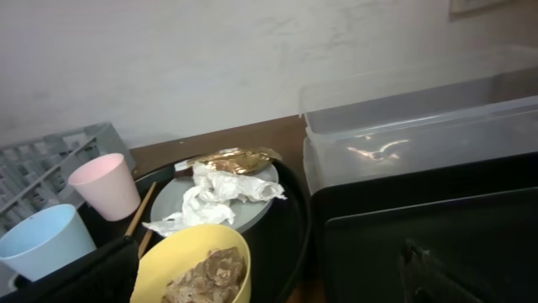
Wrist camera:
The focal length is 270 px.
- Moving sideways at a steady speed, the cup would exit the picture quickest by heading which way, left or right?
= left
- Which side of the image, right or left, is nearer to the cup?
= left
- Which direction of camera yaw, right or left, would take the small yellow bowl located at (180,252) farther from the middle of the image?
= right
- If this photo were flipped left-to-right, on which side would the black tray located at (462,207) appear, left or right?
= left
